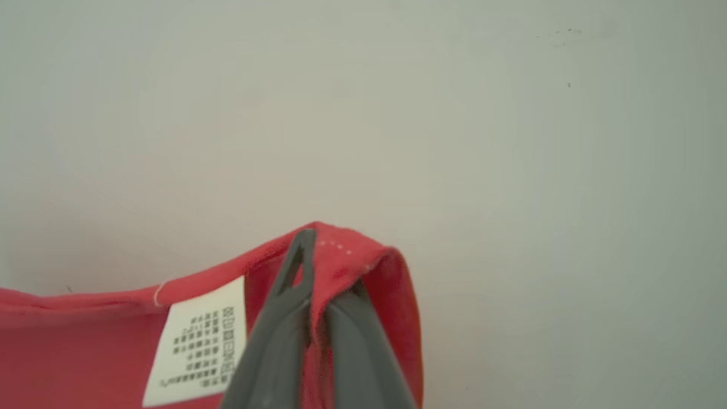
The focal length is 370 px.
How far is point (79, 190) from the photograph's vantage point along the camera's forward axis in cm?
31.1

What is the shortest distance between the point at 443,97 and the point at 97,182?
293 mm

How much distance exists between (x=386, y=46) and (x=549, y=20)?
0.09 metres

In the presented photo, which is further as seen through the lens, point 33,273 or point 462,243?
point 33,273

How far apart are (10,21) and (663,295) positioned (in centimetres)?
55.0

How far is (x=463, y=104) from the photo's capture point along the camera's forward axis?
220 mm

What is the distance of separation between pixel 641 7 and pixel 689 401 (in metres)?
0.23

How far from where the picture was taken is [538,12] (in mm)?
203

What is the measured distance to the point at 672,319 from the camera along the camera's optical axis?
0.21 meters

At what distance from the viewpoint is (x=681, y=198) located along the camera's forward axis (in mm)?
203

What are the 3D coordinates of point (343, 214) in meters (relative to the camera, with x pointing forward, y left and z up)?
(0.250, 0.014, -0.006)

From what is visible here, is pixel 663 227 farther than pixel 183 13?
No

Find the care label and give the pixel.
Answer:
[201,344]

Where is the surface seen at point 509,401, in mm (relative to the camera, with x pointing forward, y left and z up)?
(249, -100, -135)

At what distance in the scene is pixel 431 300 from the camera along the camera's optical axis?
0.25 m

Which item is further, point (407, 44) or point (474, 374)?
point (474, 374)

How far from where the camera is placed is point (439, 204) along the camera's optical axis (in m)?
0.23

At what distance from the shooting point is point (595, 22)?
0.651ft
